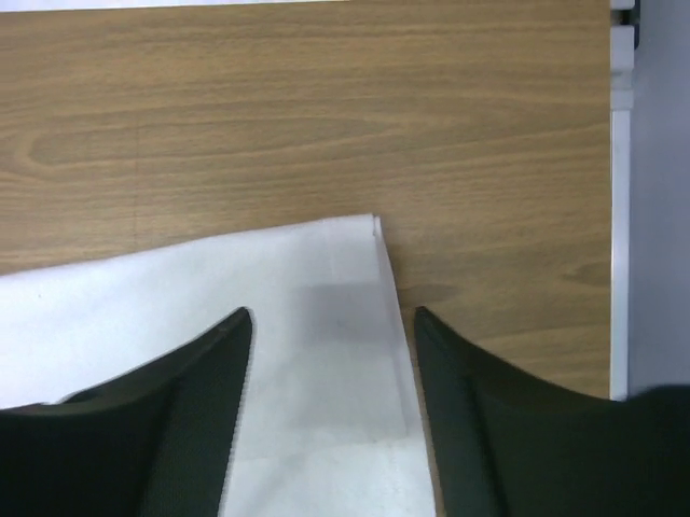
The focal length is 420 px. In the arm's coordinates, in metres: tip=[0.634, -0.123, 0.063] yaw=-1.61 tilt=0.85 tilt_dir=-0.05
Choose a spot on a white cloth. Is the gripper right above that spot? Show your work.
White cloth: at (329, 444)
Spot straight below the gripper: (332, 303)
Gap right in the image ≈ -0.002 m
Gap up in the image ≈ -0.065 m
Image right, in the arm's axes = (cos(yaw), sin(yaw)) = (cos(-1.61), sin(-1.61)) = (-0.039, -0.999)
Image up, in the arm's axes = (-sin(yaw), cos(yaw)) = (0.999, -0.039)
Move = gap right × image right + gap up × image up = -0.002 × (-0.039, -0.999) + (-0.065) × (0.999, -0.039) = (-0.065, 0.005) m
New position = tip + move = (0.634, -0.123) + (-0.065, 0.005) = (0.569, -0.118) m
Length of the move = √((-0.065)² + 0.005²) = 0.065 m
Lined up (within 0.02 m)? 0.065 ≥ 0.02, so no
